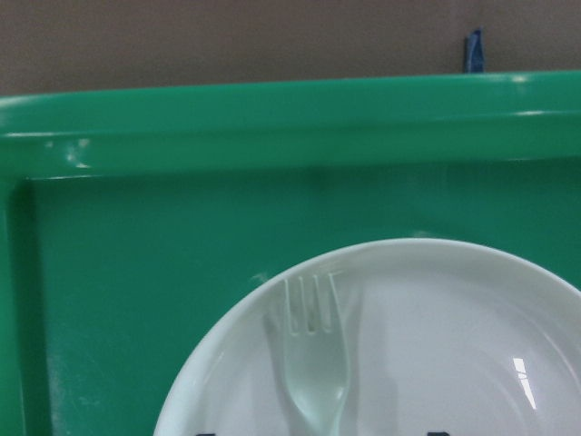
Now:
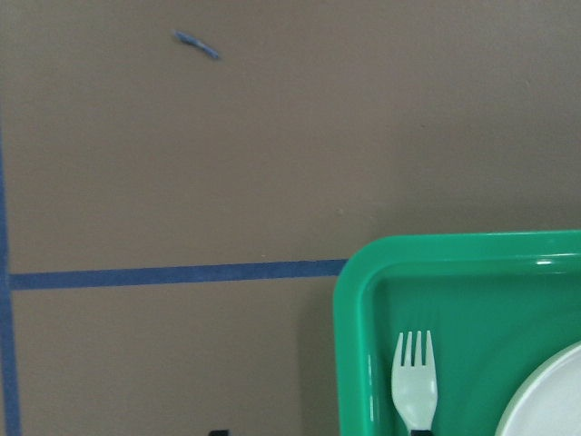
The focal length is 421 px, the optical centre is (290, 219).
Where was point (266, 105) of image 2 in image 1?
out of view
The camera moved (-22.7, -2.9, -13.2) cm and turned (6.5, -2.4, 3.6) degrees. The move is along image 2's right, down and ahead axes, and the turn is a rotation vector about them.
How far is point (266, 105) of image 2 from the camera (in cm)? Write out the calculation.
Same point in image 1: out of view, so can't triangulate
Estimated depth ~ 25.5 cm
